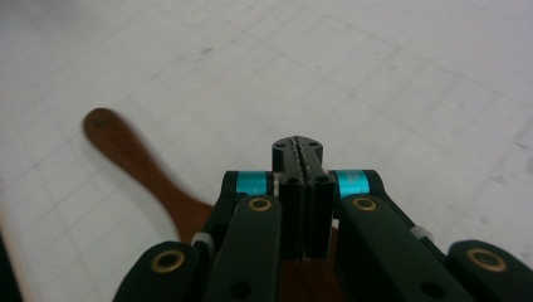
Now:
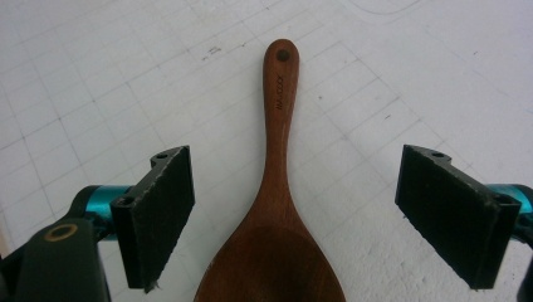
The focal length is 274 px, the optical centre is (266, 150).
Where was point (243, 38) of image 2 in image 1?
[232, 35]
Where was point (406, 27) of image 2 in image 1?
out of view
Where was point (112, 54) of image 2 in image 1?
[113, 77]
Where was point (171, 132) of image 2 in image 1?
[175, 129]
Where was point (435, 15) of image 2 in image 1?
out of view
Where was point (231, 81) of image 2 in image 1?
[227, 72]
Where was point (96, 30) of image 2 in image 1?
[97, 61]
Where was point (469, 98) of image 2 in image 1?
[475, 31]
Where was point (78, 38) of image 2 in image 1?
[82, 71]
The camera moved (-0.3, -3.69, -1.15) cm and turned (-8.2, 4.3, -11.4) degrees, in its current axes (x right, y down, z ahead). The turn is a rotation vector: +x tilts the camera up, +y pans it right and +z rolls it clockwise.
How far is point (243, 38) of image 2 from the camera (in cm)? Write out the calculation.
Match in image 1: (232, 35)
Lens distortion: small
Without the rotation = (232, 35) rotated by (8.2, -4.3, 11.4) degrees = (237, -23)
Shift in y = -23 - 38 = -61 px
Pixels from centre = -23 - 150 = -173 px
Depth = (focal length * move down - pixels from centre * move ahead) / shift = (274 * (-3.69) - (-173) * (-1.15)) / (-61) = (-1011.06 - 198.95) / (-61) = -1210.01 / (-61) = 19.8 cm
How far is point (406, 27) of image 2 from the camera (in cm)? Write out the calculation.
Match in image 1: out of view, so can't triangulate
Depth by eye ≈ 20.1 cm
